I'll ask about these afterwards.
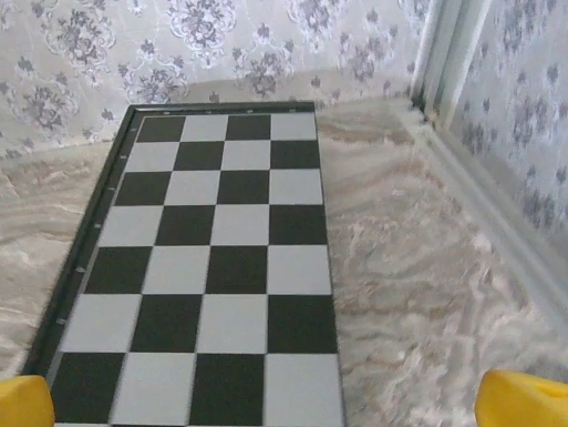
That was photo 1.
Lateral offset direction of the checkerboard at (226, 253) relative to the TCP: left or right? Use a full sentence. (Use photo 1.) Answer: With the gripper as reference, the checkerboard at (226, 253) sits to the left.
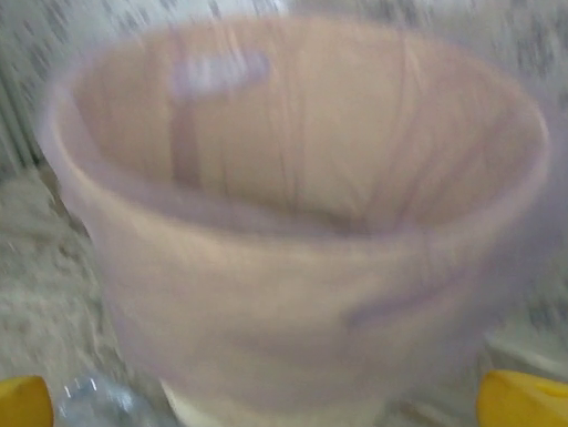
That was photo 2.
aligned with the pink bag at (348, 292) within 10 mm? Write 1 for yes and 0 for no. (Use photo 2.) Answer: 0
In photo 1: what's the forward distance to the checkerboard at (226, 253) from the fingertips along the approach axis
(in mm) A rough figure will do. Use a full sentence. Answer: Moving straight along its axis, the tool tip reaches the level of the checkerboard at (226, 253) after 188 mm.
